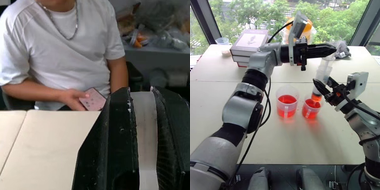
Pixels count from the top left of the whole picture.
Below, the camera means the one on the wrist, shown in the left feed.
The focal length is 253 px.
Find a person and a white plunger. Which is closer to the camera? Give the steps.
Person: pixel (62, 44), depth ≈ 88.6 cm
White plunger: pixel (144, 133), depth ≈ 8.6 cm
Comparison: 8.6 < 88.6
Closer to the camera: white plunger
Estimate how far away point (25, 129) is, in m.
0.554
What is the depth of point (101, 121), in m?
0.078
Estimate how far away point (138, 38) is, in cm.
154.6
